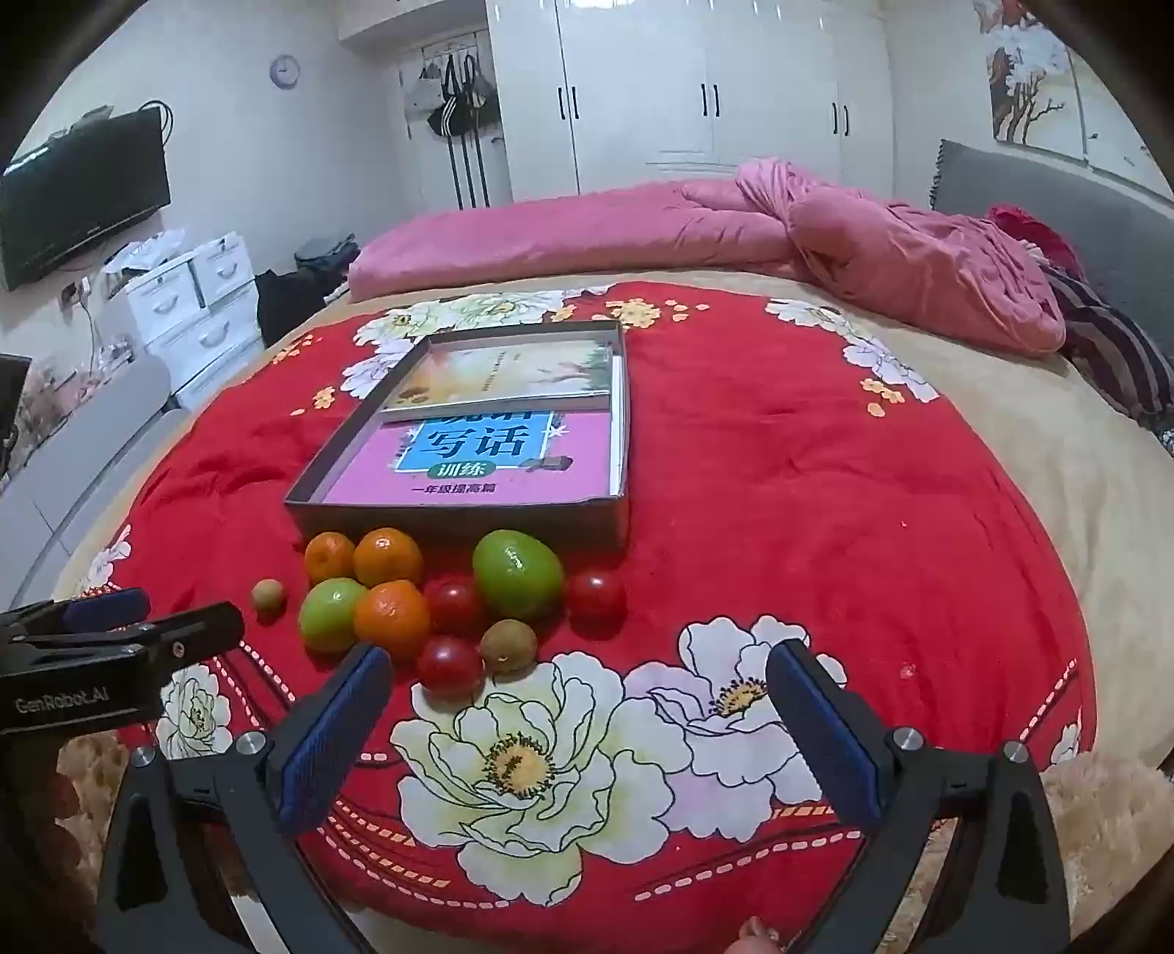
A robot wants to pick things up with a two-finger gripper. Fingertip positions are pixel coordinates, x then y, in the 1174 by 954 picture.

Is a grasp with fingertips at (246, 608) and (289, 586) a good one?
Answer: No

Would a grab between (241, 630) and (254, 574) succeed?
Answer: No

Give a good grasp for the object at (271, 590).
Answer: [[251, 586], [291, 610]]

